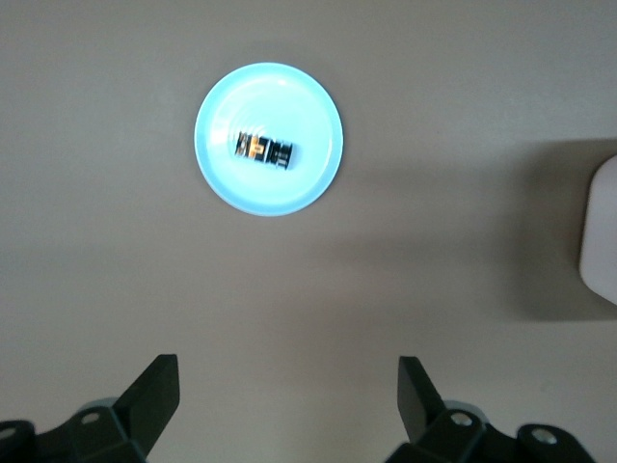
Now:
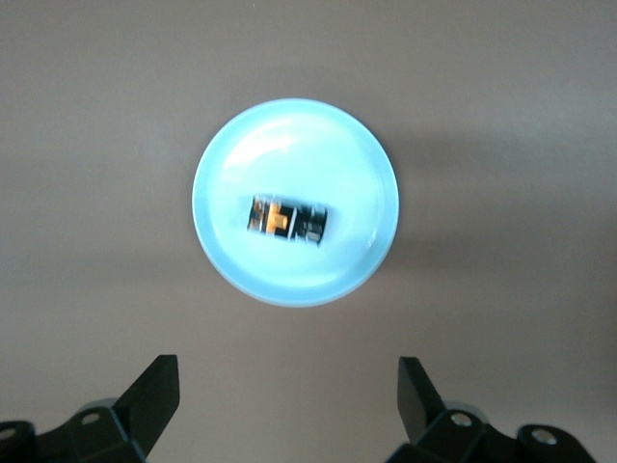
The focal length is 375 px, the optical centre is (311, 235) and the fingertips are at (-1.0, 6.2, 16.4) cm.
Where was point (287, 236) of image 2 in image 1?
[263, 160]
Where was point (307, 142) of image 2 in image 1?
[278, 95]
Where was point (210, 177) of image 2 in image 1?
[208, 120]
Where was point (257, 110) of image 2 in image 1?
[244, 70]
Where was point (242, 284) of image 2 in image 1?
[230, 196]
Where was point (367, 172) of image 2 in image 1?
[321, 118]
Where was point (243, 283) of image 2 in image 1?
[230, 196]
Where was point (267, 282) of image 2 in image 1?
[248, 196]
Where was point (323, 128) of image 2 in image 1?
[290, 85]
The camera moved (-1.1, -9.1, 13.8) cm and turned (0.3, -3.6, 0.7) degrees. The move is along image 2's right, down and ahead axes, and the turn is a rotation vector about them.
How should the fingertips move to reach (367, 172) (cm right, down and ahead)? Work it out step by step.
Match in image 1: (321, 118)
Lens distortion: small
Without the rotation = (321, 118) rotated by (-0.3, 3.6, -0.7) degrees = (343, 119)
Parallax in y = 119 - 172 = -53 px
Pixels from centre = 119 - 235 = -116 px
Depth = (focal length * move down - pixels from centre * move ahead) / parallax = (375 * (-9.1) - (-116) * 13.8) / (-53) = (-3412.5 - (-1600.8)) / (-53) = -1811.7 / (-53) = 34.2 cm
Right of the camera = (x - centre x) * depth / focal length = (367 - 311) * 34.2 / 375 = 5.1 cm
Down from the camera = (y - centre y) * depth / focal length = (172 - 235) * 34.2 / 375 = -5.7 cm
From the fingertips = (right, down, depth) - fingertips = (5.1, -5.7, 34.2) - (-1.0, 6.2, 16.4) = (6.1, -11.9, 17.8) cm
Between the fingers? no
